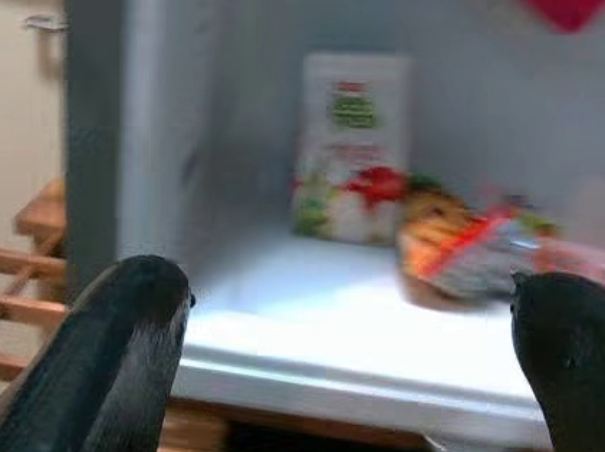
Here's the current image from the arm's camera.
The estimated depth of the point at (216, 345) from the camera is 0.275 m.
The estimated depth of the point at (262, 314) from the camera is 0.304 m.
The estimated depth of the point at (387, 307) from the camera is 0.330 m.
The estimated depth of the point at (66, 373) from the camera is 0.063 m.
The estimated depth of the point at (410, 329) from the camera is 0.317 m.
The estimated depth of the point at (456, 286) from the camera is 0.327 m.
